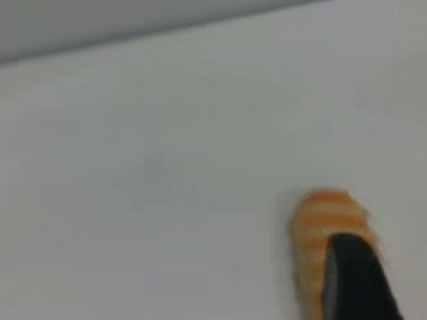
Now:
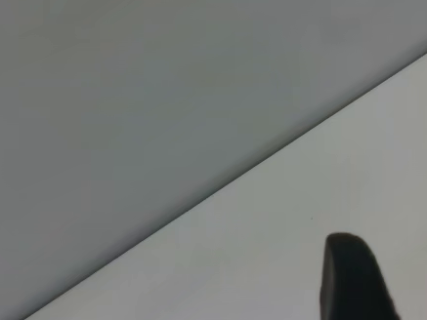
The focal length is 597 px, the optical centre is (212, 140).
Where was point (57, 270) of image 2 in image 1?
[72, 34]
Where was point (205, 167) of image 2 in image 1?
[218, 0]
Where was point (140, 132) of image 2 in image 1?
out of view
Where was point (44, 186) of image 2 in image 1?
out of view
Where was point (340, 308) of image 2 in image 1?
on the gripper
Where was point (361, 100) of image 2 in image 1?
out of view
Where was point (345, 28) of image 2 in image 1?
out of view
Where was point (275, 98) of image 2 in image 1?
out of view
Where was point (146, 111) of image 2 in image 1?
out of view
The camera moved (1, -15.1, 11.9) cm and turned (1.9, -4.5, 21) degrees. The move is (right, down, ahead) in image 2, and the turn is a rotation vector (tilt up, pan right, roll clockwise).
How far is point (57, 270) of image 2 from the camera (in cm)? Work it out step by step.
Match in image 1: (72, 34)
Lens distortion: small
Without the rotation = (72, 34) rotated by (-1.9, 4.5, -21) degrees = (96, 103)
Shift in y = 103 - 270 = -167 px
Pixels from centre = 103 - 140 = -37 px
Depth = (focal length · move down - pixels from centre · move ahead) / shift = (597 · (-15.1) - (-37) · 11.9) / (-167) = (-9014.7 - (-440.3)) / (-167) = -8574.4 / (-167) = 51.3 cm
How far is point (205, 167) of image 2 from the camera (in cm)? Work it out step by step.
Match in image 1: (218, 0)
Lens distortion: small
Without the rotation = (218, 0) rotated by (-1.9, 4.5, -21) degrees = (217, 19)
Shift in y = 19 - 167 = -148 px
Pixels from centre = 19 - 140 = -121 px
Depth = (focal length · move down - pixels from centre · move ahead) / shift = (597 · (-15.1) - (-121) · 11.9) / (-148) = (-9014.7 - (-1439.9)) / (-148) = -7574.8 / (-148) = 51.2 cm
